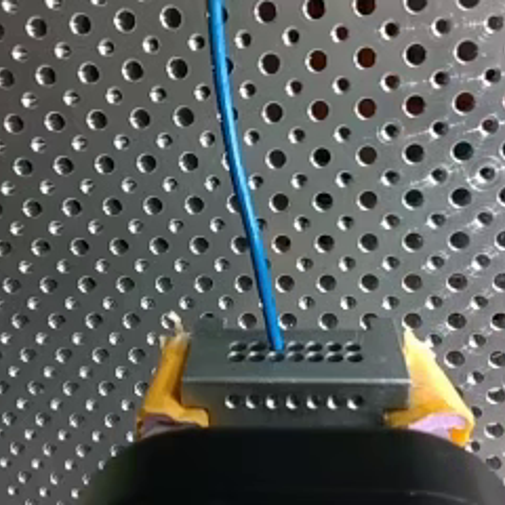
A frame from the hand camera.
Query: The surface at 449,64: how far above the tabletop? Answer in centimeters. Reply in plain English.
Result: Its height is 0.0 centimeters.
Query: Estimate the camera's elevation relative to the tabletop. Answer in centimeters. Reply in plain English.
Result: It's 27.9 centimeters up.
